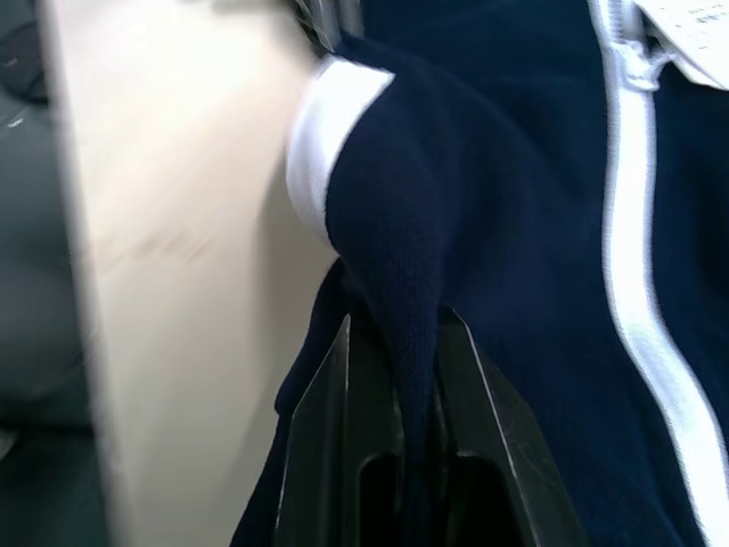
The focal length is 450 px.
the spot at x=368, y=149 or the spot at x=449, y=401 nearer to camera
the spot at x=449, y=401
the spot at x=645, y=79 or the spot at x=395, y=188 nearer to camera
the spot at x=395, y=188
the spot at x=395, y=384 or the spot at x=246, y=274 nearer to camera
the spot at x=395, y=384
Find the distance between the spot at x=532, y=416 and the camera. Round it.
approximately 6 centimetres
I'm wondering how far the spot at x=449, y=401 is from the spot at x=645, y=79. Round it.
approximately 15 centimetres
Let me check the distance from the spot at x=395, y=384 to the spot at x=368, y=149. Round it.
approximately 5 centimetres
